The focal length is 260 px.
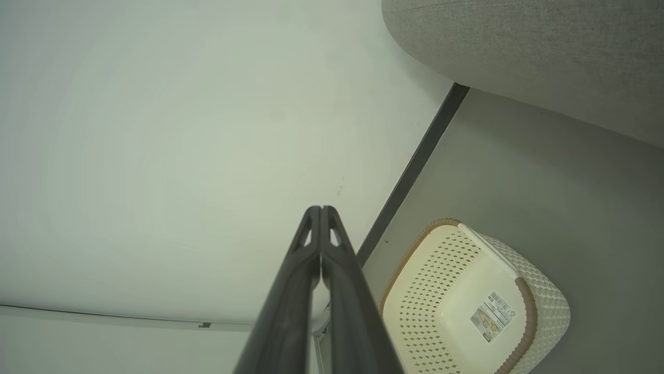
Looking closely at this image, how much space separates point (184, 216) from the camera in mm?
679

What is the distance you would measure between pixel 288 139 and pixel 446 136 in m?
0.410

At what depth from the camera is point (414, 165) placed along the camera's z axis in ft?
2.376

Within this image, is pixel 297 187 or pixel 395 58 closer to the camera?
pixel 395 58

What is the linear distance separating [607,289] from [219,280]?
92.1cm

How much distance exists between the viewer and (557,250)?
1.319 ft

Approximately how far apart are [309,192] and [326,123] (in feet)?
0.646

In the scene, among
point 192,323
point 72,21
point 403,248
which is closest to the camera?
point 72,21

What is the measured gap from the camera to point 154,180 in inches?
23.75

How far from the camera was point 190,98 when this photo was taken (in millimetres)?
520

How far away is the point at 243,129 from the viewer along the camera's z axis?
0.580 meters

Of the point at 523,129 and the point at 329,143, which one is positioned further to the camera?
the point at 329,143

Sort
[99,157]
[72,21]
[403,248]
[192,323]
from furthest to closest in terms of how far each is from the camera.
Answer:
[192,323], [403,248], [99,157], [72,21]

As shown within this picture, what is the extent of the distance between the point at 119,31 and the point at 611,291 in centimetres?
87.8

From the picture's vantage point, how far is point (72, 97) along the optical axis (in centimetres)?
47.0

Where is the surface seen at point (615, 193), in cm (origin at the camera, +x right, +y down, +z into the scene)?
(40.7, -1.9, 34.5)

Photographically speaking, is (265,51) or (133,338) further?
(133,338)

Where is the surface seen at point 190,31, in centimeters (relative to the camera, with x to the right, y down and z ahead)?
(-25.6, -32.0, 45.6)

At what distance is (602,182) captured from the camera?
361 millimetres

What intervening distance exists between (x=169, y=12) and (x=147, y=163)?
12.25 inches

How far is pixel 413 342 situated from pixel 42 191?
2.917 ft

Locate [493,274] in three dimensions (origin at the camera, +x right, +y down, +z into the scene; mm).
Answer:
(316, 131, 491)

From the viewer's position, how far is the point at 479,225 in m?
0.541
